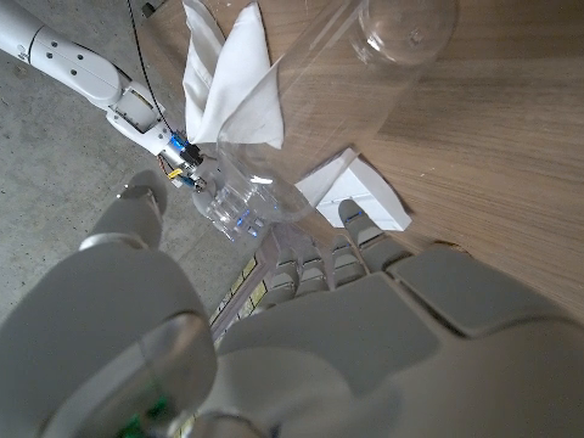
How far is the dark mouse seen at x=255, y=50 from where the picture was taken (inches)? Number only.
No dark mouse in this image.
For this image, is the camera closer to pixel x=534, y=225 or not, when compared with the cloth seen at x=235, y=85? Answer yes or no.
Yes.
